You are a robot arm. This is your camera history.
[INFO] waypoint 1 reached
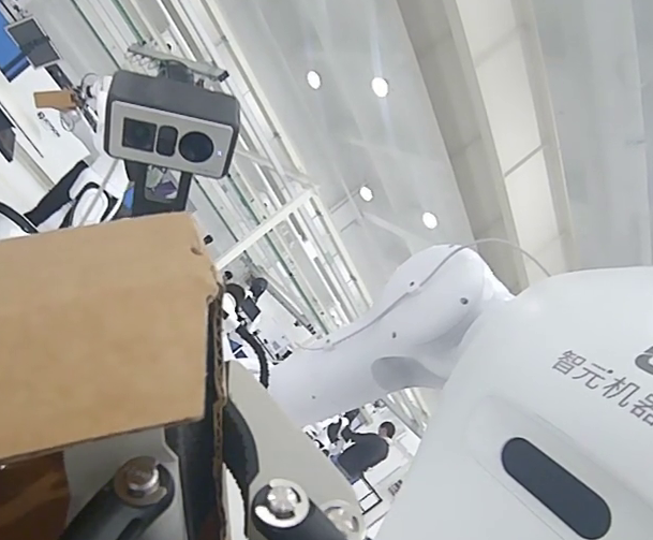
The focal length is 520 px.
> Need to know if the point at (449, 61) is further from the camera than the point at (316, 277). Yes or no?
no
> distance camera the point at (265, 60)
approx. 6.14 metres
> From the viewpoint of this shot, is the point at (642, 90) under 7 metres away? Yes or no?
yes
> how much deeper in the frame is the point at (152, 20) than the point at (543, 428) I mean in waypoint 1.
approx. 5.59 metres
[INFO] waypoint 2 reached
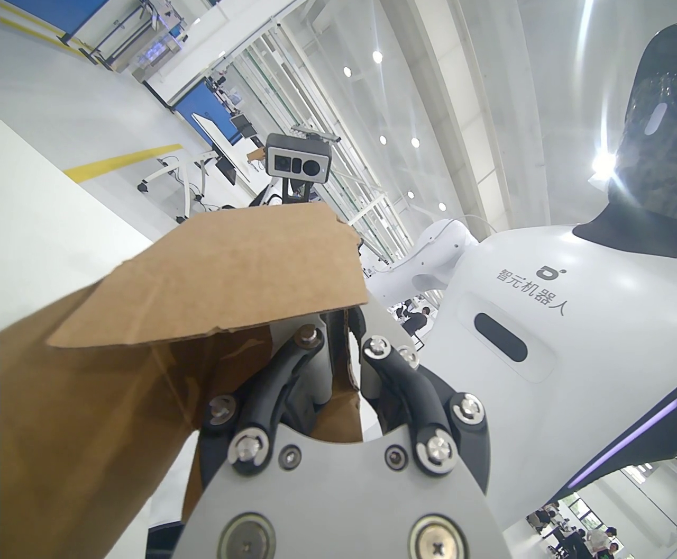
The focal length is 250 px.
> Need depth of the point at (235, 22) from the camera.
approx. 3.93 metres
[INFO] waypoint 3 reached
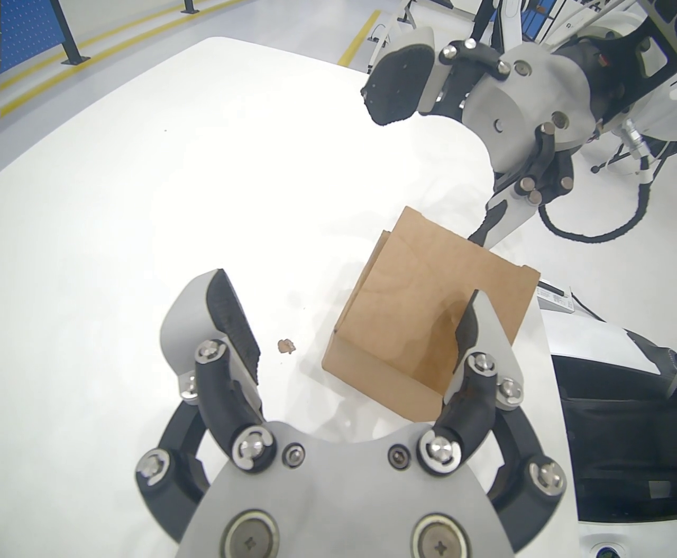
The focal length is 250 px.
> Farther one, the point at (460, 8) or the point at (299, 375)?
the point at (460, 8)
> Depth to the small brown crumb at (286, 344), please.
approx. 0.19 metres
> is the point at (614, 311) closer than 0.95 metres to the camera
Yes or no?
no
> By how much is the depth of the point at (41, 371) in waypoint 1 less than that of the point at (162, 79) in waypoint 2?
4.14 metres
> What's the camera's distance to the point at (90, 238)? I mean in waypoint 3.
approx. 0.21 metres
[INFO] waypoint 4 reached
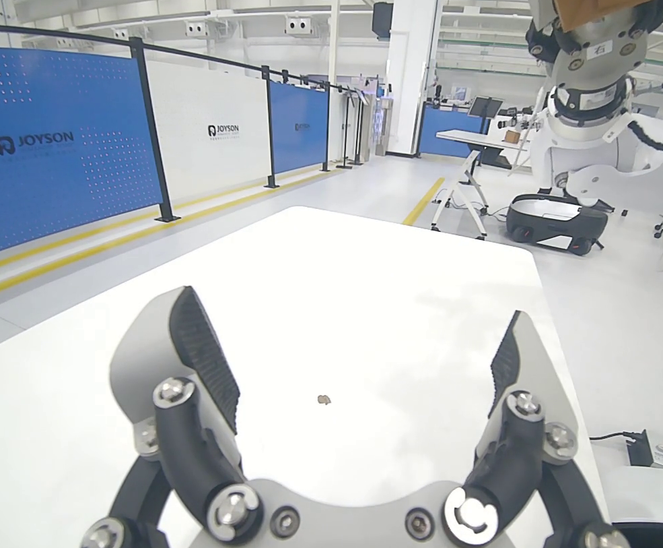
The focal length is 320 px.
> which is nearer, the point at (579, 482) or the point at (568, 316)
the point at (579, 482)
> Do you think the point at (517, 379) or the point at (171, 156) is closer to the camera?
the point at (517, 379)
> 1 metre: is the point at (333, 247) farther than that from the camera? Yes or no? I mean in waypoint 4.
no
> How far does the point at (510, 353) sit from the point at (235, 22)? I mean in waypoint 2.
approx. 6.08 metres
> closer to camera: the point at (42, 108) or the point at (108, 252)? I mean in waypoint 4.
the point at (42, 108)
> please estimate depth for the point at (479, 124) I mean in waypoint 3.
approx. 0.17 metres
